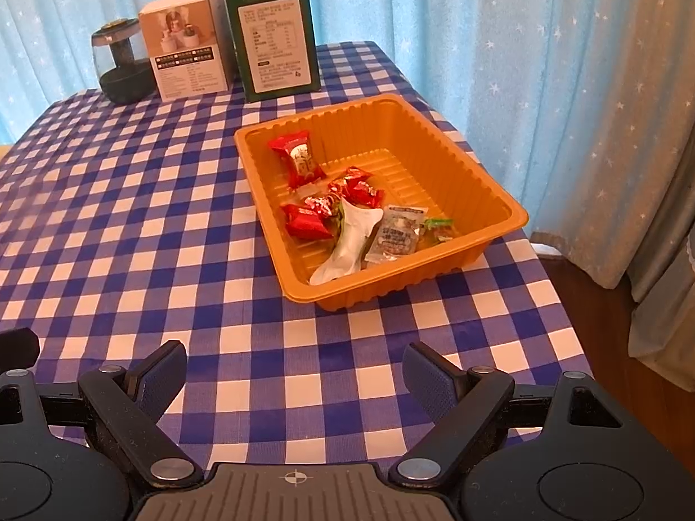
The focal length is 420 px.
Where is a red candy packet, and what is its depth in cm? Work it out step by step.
Position in the image: (294, 148)
Edge pixels: (286, 134), (307, 183)
Apparent size = √((307 - 286)² + (183 - 134)²) = 53 px
Actual size ≈ 6.2 cm
Depth = focal length × actual size / apparent size = 420 × 6.2 / 53 = 49.1 cm
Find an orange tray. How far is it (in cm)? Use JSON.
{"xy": [381, 135], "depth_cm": 52.0}
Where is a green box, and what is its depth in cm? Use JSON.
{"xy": [269, 11], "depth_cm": 57.1}
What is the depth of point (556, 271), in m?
1.244
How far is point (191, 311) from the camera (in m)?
0.386
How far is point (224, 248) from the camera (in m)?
0.442
